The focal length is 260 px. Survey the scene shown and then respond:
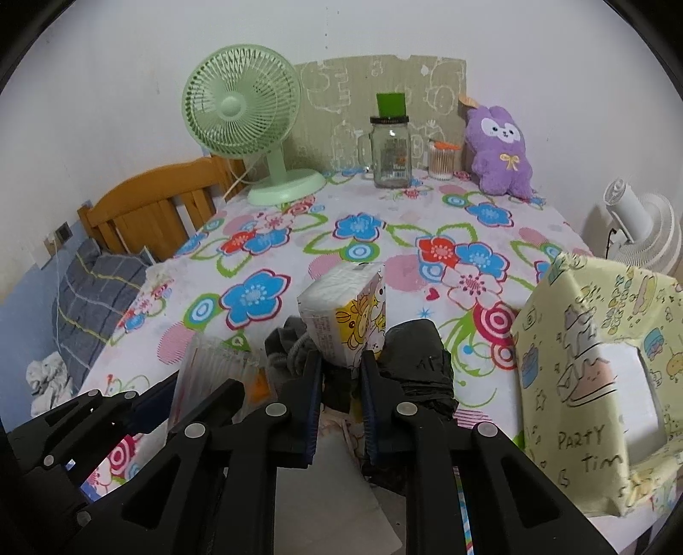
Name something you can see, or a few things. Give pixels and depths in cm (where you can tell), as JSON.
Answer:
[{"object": "cotton-swab tub", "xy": [442, 160], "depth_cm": 46.6}, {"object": "purple plush", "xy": [501, 153], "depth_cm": 38.4}, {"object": "green fan", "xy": [243, 115], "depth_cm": 32.9}, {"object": "glass jar", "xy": [390, 149]}, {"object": "yellow cartoon tissue pack", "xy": [348, 314], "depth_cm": 10.1}]

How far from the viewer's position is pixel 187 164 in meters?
0.588

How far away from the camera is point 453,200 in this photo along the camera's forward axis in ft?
1.358

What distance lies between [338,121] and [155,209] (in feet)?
2.160

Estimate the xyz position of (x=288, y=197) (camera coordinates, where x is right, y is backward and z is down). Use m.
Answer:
(-0.099, -0.482, -0.186)

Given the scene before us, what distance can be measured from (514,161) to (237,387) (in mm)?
560

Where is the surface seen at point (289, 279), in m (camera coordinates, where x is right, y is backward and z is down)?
(-0.059, -0.306, -0.016)

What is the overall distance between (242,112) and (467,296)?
41.5 centimetres

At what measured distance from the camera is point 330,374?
0.387 ft

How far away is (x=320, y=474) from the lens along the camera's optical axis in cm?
14.8

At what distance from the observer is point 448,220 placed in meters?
0.363

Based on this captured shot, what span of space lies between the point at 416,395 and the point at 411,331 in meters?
0.049

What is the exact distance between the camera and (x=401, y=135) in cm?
40.1

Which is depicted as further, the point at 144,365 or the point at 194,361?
the point at 144,365

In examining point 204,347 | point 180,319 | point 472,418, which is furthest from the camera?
point 180,319

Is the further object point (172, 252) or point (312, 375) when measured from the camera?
point (172, 252)

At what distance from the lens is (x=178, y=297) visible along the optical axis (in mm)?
309

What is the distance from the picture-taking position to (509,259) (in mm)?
282
